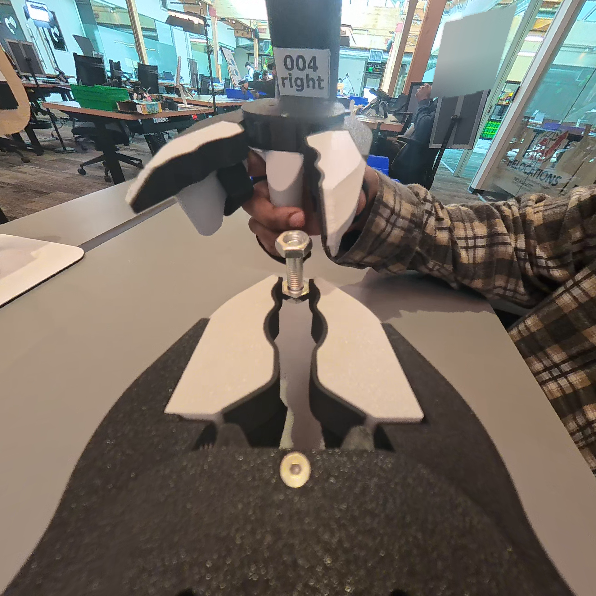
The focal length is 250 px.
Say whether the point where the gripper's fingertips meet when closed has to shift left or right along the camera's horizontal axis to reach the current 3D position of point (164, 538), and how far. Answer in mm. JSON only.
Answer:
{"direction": "left", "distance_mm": 21}

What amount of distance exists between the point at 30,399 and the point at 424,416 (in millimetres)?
283

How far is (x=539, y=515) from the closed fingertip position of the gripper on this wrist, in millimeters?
227

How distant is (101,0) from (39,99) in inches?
147.06

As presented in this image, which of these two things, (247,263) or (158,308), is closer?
(158,308)

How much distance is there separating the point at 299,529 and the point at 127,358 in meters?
0.251

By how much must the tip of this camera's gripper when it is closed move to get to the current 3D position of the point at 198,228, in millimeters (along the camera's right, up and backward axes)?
(-66, 37, -24)

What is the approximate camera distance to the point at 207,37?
2.159 metres

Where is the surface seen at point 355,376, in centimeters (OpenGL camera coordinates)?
(1.7, -2.3, -7.4)

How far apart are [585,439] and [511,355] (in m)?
0.087

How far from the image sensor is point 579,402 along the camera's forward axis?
0.247 meters

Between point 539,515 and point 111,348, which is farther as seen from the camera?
point 111,348

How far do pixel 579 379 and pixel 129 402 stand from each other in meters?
0.382

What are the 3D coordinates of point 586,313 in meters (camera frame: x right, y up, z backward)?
(0.296, -0.016, -0.257)

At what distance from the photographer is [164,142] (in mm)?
2971

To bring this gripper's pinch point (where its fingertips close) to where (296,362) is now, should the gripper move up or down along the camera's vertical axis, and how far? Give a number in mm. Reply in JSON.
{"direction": "down", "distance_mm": 73}

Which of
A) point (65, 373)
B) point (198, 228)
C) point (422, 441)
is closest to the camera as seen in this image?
point (422, 441)

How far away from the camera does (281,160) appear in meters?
0.175

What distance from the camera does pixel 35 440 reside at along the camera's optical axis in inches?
6.97

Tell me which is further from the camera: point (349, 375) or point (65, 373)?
point (65, 373)

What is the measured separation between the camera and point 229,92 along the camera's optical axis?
12.243ft

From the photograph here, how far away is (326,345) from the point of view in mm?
84

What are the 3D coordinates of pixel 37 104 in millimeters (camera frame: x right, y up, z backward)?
(-3504, 2602, -3366)

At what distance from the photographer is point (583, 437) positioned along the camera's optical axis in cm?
23.6

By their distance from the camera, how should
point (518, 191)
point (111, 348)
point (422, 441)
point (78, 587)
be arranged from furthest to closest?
1. point (518, 191)
2. point (111, 348)
3. point (422, 441)
4. point (78, 587)

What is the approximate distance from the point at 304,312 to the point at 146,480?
25.9 cm

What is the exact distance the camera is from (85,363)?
22.7 cm
